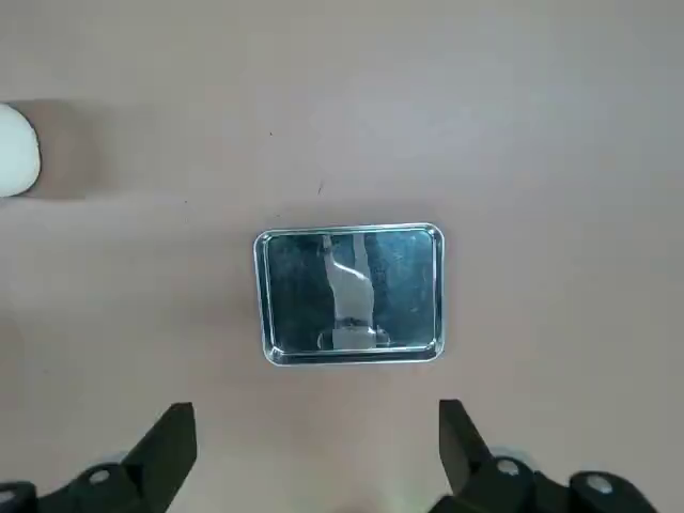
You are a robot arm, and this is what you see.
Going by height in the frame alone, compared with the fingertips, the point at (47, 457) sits lower.
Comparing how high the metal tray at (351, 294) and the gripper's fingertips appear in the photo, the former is higher.
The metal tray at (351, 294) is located 448 millimetres from the end effector's fingertips.
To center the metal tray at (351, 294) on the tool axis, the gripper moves 18 millimetres right and 50 millimetres down.
